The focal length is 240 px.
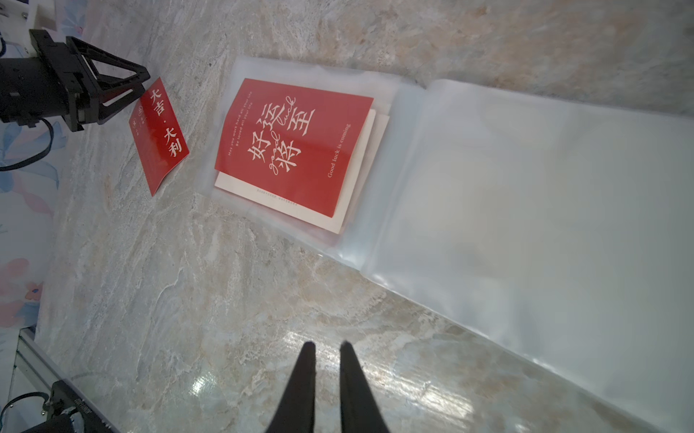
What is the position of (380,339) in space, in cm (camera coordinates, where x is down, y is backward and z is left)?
(9.9, -20.9, -4.2)

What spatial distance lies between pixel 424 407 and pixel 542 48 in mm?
270

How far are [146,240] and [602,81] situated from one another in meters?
0.53

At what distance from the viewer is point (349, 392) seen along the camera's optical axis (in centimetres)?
6.7

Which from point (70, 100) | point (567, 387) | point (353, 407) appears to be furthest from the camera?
point (70, 100)

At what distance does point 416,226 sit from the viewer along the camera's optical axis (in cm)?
18.5

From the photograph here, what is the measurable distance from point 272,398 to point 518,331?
22.9 centimetres

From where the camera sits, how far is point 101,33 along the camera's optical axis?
1.823 ft

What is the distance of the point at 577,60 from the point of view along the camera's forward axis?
171 millimetres

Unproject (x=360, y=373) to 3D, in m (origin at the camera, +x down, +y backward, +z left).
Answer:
(0.046, -0.076, -0.009)

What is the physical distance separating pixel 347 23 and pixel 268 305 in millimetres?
294

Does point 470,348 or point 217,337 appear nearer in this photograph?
point 470,348

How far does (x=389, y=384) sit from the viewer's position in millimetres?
202

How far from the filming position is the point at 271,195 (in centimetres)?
23.9

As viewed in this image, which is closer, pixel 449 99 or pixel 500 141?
pixel 500 141

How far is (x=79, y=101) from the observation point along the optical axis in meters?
0.24

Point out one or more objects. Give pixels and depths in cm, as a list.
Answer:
- single card (159, 135): 39.2 cm
- album (525, 187): 16.2 cm

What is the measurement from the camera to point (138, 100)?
435mm
